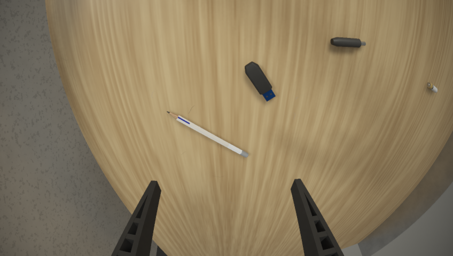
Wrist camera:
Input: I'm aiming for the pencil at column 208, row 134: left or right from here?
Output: Relative to my fingers, the pencil at column 208, row 134 is on my left.
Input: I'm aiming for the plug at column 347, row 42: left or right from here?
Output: Relative to my fingers, the plug at column 347, row 42 is on my right.
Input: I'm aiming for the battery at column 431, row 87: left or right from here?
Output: Relative to my fingers, the battery at column 431, row 87 is on my right.
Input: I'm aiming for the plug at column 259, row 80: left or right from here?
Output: Relative to my fingers, the plug at column 259, row 80 is on my right.
